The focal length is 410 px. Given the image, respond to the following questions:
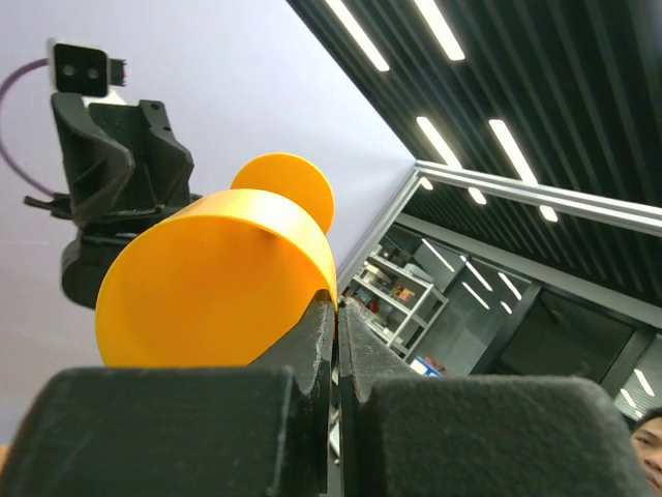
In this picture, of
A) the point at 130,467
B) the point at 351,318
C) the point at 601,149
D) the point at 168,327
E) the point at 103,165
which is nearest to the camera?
the point at 130,467

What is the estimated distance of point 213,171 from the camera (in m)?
0.772

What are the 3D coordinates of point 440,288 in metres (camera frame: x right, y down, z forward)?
(1.195, 0.420, 4.706)

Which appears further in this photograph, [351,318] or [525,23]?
[525,23]

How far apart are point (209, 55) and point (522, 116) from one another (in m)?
2.267

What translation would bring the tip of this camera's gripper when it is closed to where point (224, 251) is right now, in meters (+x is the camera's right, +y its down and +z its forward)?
(-0.047, -0.019, 0.023)

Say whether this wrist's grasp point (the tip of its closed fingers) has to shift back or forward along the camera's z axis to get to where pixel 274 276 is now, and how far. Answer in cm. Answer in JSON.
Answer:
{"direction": "forward", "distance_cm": 2.7}

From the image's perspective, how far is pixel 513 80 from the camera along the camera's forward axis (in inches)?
90.08

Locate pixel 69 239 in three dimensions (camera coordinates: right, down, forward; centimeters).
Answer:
(-45.8, -2.1, 68.4)

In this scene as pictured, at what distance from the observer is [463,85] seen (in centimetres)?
255.5

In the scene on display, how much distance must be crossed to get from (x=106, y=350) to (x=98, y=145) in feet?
0.722

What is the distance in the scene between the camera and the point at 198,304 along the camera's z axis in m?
0.168

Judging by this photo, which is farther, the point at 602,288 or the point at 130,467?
the point at 602,288

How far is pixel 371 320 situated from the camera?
468.8 centimetres

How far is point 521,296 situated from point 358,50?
2.931m

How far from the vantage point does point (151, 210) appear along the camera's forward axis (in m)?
0.346

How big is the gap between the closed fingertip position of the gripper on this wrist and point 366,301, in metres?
4.831

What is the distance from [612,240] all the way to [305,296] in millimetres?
3578

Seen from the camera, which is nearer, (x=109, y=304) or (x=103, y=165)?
(x=109, y=304)

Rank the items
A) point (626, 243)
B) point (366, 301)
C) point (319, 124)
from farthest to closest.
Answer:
point (366, 301)
point (626, 243)
point (319, 124)

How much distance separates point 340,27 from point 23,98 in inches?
109.45

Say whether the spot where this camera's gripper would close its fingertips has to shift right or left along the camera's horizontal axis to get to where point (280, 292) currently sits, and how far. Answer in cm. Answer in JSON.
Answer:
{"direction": "left", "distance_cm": 2.4}

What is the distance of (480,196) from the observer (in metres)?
3.852

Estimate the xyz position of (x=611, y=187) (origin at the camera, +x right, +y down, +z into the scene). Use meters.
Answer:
(1.733, -0.406, 2.523)

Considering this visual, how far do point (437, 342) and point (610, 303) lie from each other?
5.723 feet

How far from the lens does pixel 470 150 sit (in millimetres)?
3216

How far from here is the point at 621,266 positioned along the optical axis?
10.737 ft
